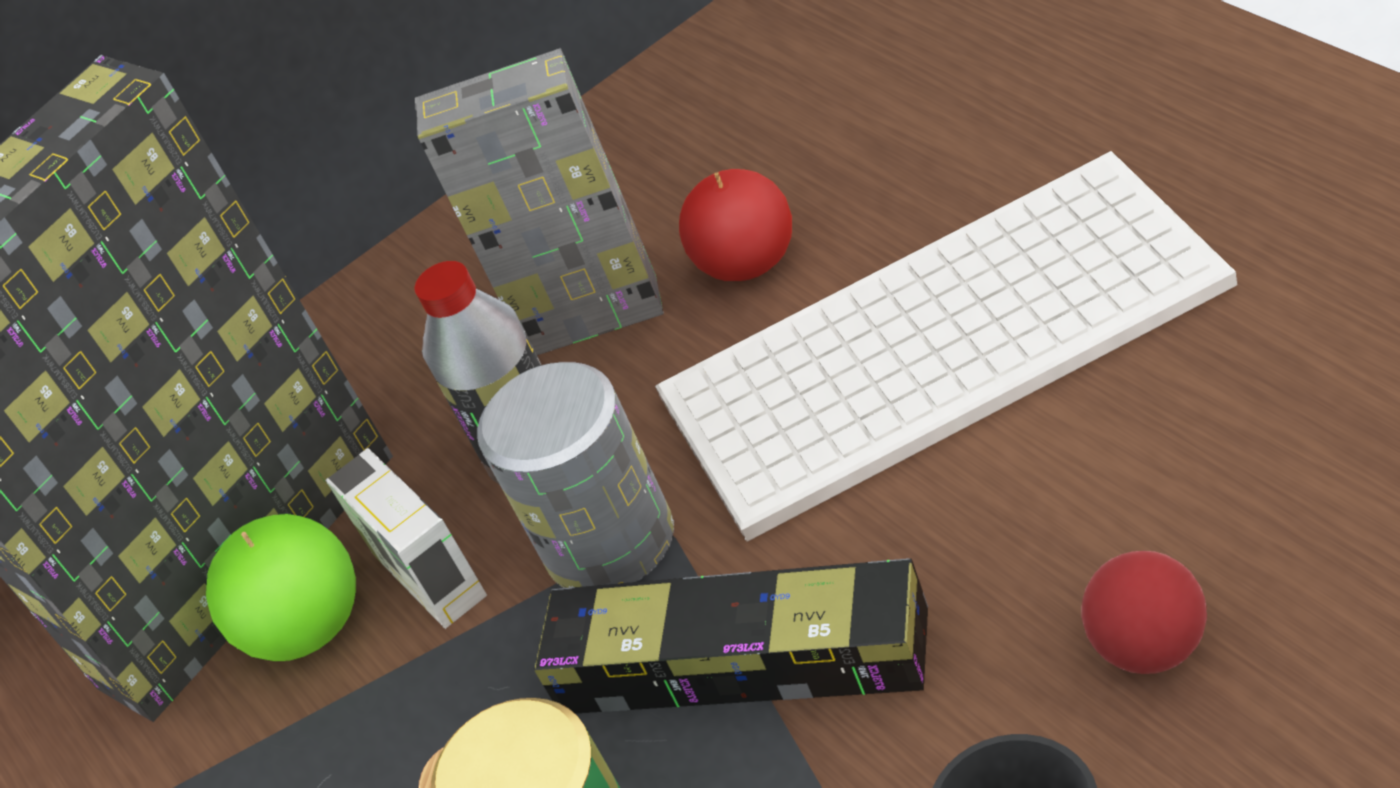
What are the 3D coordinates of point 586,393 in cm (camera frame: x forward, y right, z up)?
(101.9, -5.7, 0.0)

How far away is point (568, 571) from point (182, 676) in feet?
0.761

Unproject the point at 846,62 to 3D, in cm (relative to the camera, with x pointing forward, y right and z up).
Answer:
(133.1, 9.7, 21.9)

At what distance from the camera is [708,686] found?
990mm

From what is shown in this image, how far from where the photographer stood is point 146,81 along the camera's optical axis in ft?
3.255

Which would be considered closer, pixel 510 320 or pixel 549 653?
pixel 549 653

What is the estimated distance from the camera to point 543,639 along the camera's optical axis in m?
1.008

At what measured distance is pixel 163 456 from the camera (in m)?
1.060

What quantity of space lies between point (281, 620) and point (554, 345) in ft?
0.833

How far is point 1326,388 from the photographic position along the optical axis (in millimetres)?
1028

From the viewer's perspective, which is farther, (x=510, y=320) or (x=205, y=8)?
(x=205, y=8)

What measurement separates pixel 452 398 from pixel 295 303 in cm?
10.0

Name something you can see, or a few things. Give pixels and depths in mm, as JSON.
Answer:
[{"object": "box", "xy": [539, 201], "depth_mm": 1141}]

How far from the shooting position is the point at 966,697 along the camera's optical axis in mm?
963

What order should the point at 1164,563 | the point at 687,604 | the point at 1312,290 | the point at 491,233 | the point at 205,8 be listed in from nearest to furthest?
the point at 1164,563, the point at 687,604, the point at 1312,290, the point at 491,233, the point at 205,8

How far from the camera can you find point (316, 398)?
44.65 inches

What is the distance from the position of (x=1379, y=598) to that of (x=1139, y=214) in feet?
0.933

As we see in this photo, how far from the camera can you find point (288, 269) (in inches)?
56.85
